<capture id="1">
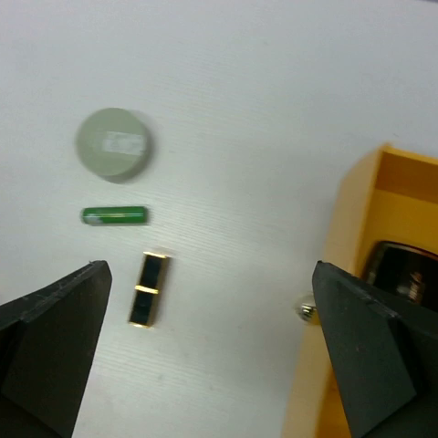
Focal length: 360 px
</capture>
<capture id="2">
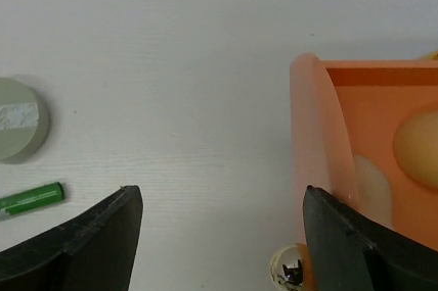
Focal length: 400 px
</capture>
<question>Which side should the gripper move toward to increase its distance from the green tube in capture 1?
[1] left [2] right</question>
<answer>2</answer>
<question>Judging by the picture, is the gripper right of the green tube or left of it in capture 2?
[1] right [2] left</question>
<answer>1</answer>
